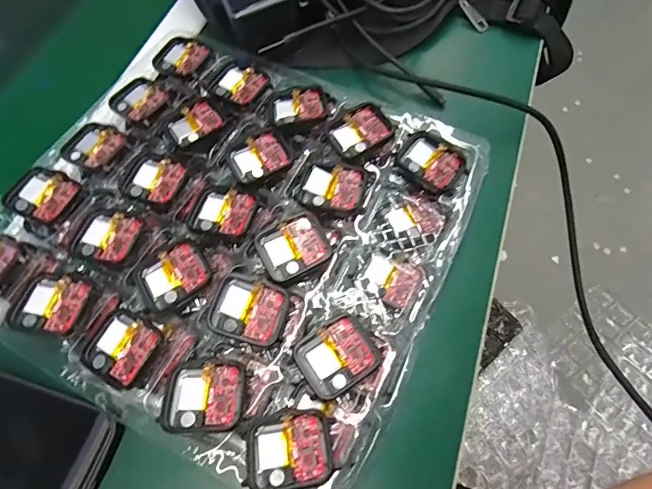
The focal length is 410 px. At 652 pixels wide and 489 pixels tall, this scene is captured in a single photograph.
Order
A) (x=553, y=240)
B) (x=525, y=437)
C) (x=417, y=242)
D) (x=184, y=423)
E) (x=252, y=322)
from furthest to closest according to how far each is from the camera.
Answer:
1. (x=553, y=240)
2. (x=525, y=437)
3. (x=417, y=242)
4. (x=252, y=322)
5. (x=184, y=423)

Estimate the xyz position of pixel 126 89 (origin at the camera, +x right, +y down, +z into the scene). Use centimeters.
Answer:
(-15.6, -12.1, 32.4)

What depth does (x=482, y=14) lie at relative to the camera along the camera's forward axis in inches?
14.88

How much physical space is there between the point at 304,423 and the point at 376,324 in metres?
0.069

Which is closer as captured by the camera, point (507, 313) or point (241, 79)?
point (241, 79)

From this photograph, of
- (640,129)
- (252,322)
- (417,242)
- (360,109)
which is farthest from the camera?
(640,129)

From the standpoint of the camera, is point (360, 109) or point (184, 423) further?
point (360, 109)

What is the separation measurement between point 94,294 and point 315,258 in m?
0.136

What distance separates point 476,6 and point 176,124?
0.291 meters

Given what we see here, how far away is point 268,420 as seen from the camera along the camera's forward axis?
0.737ft

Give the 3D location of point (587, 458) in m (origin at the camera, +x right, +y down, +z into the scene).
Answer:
(0.517, 0.423, 0.819)

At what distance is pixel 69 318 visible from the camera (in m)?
0.241

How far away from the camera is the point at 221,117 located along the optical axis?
30.7 centimetres

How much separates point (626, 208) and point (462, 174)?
106.6 centimetres

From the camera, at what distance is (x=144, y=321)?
24.0cm

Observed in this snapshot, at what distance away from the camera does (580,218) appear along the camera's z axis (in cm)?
105.7

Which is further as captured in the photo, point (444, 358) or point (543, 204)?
point (543, 204)

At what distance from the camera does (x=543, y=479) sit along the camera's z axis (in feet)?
2.645

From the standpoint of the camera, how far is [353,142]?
0.289 meters

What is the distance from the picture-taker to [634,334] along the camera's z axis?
0.957 meters

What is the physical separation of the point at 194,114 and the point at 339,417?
0.233 metres

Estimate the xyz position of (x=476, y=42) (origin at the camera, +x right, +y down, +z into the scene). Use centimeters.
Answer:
(13.8, -18.6, 38.2)

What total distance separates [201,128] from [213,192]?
0.053 meters
